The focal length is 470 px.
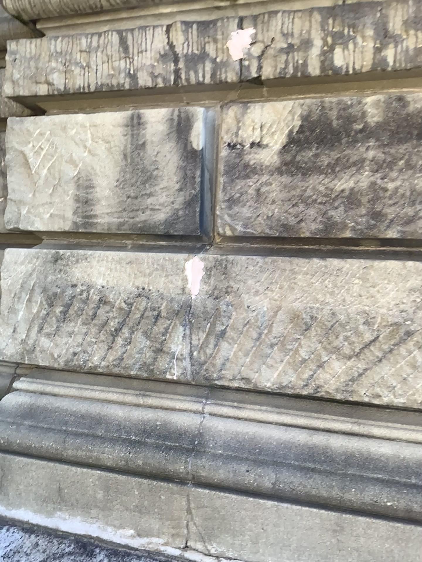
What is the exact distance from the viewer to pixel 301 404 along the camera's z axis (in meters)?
1.59

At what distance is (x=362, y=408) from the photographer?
1.53 meters

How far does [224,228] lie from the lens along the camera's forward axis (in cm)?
161

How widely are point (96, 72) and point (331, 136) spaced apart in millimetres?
873

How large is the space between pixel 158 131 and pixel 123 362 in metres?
0.83

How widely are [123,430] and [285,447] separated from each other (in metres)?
0.56

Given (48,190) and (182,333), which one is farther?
(48,190)

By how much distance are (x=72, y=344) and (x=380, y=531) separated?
1.18m

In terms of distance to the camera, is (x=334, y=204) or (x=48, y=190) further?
(x=48, y=190)

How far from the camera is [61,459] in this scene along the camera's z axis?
1.64 m

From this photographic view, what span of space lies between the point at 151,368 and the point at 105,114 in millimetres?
942

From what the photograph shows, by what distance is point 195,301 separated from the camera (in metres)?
1.61

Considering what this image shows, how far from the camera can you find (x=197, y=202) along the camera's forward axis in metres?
1.62

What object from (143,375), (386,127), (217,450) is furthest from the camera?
(143,375)

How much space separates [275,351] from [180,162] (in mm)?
720

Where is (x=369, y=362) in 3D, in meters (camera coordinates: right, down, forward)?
(0.49, 0.27, 1.44)

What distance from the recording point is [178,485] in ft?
5.00

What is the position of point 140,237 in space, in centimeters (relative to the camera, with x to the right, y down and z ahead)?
(-26, -14, 172)

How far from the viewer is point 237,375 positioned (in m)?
1.56

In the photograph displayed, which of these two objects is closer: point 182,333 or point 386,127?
point 386,127

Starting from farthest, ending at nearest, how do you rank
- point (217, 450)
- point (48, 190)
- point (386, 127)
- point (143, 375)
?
point (48, 190) → point (143, 375) → point (217, 450) → point (386, 127)

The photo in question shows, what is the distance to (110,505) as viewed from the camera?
1595mm

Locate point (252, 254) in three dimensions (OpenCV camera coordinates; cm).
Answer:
(15, -7, 159)
